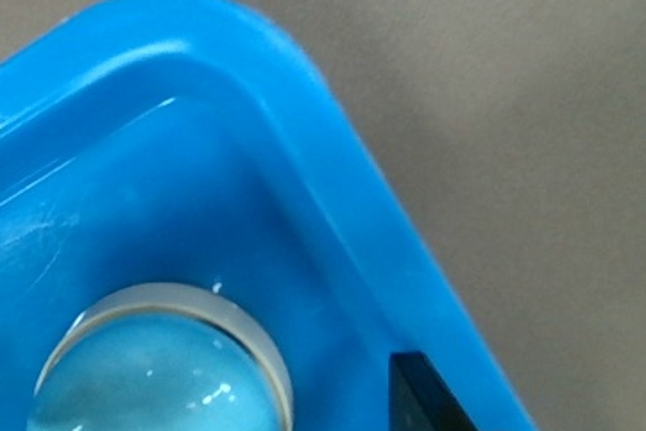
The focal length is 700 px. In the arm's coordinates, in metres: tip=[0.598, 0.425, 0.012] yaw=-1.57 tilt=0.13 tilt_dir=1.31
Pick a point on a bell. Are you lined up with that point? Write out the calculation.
Bell: pixel (161, 410)
Where the gripper would land: (185, 365)
Offset right in the picture ≈ -0.001 m
Offset up in the picture ≈ 0.000 m
Picture right, in the arm's axes = (cos(yaw), sin(yaw)) = (cos(-1.57), sin(-1.57)) = (0.001, -1.000)
Picture up, in the arm's axes = (-sin(yaw), cos(yaw)) = (1.000, 0.001)
Move = offset right × picture right + offset up × picture up = -0.001 × (0.001, -1.000) + 0.000 × (1.000, 0.001) = (0.000, 0.001) m
Target = tip + move = (0.598, 0.425) + (0.000, 0.001) = (0.598, 0.426) m
Distance to move = √(0.000² + 0.001²) = 0.001 m
Lined up (within 0.02 m)? 0.001 < 0.02, so yes
